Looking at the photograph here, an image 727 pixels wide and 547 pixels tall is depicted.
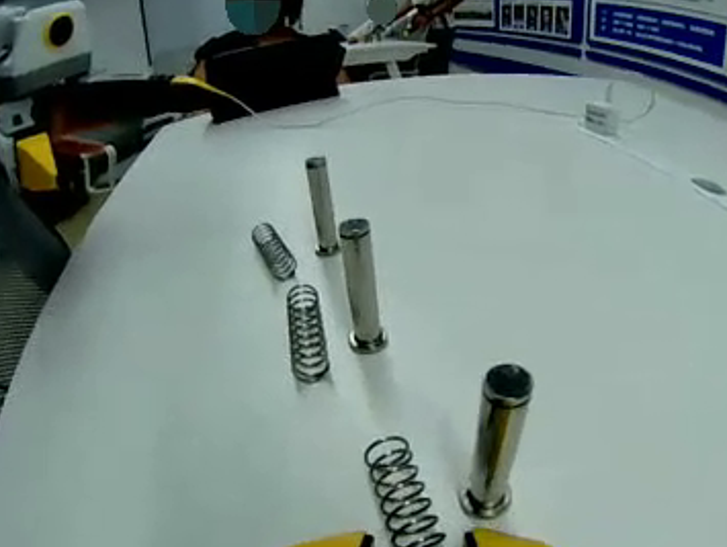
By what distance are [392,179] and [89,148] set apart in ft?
0.890

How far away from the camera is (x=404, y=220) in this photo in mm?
286

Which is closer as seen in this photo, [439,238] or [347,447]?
[347,447]

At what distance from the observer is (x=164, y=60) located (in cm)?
361.8

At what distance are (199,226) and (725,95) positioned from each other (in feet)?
7.917

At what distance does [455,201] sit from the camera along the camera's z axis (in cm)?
30.5

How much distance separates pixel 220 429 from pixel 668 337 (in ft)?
0.681

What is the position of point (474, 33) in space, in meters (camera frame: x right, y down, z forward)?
(1.012, -2.458, 3.777)

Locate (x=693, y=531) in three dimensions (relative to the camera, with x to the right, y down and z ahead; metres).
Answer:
(0.107, 0.082, 0.091)

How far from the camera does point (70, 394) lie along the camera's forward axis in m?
0.181

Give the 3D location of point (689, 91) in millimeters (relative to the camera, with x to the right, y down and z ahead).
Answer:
(1700, -1085, 1706)

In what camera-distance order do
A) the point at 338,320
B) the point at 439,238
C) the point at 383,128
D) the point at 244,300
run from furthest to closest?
the point at 383,128
the point at 439,238
the point at 244,300
the point at 338,320

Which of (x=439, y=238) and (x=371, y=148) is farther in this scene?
(x=371, y=148)

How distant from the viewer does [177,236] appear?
0.313 metres

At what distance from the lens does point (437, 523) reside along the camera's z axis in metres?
0.115

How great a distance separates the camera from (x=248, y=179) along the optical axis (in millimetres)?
397

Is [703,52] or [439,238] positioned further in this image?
[703,52]

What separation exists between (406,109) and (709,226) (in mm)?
431

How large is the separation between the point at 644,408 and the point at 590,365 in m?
0.031

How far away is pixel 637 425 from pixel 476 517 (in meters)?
0.075

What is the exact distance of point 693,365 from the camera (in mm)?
151

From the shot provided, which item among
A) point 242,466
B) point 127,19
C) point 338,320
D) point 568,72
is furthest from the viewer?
point 127,19

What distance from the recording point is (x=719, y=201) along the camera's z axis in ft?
0.977
